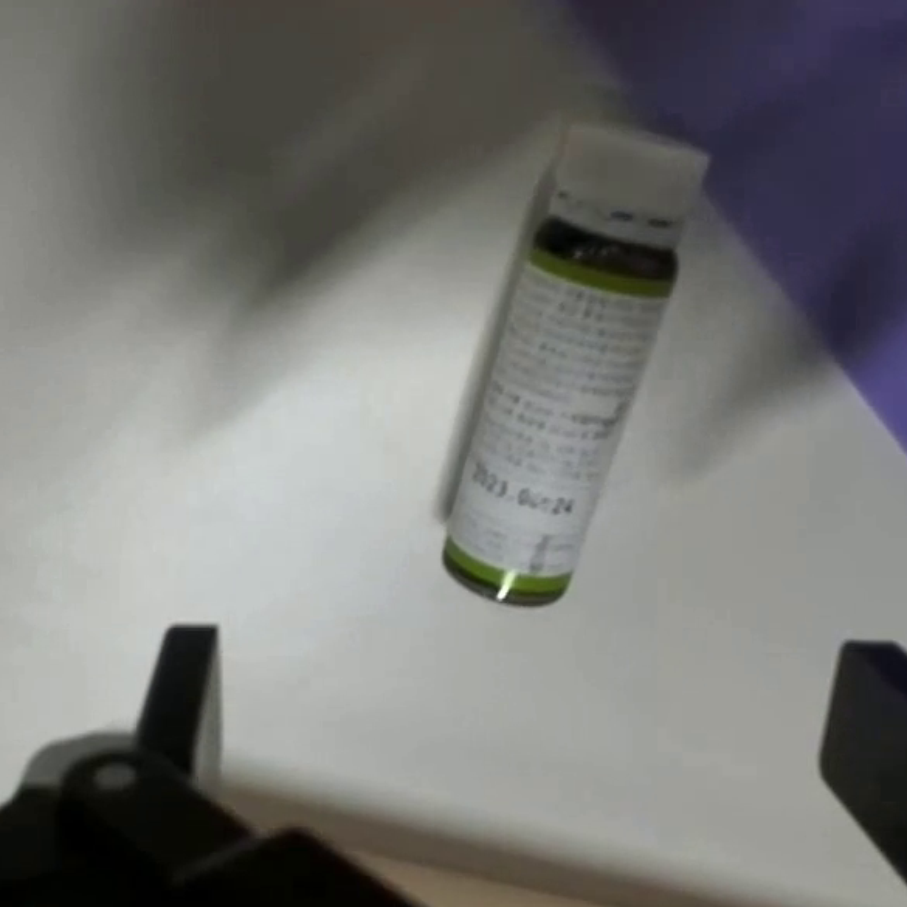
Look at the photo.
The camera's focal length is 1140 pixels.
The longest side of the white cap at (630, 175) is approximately 2 centimetres.
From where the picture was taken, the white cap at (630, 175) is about 17 centimetres away.
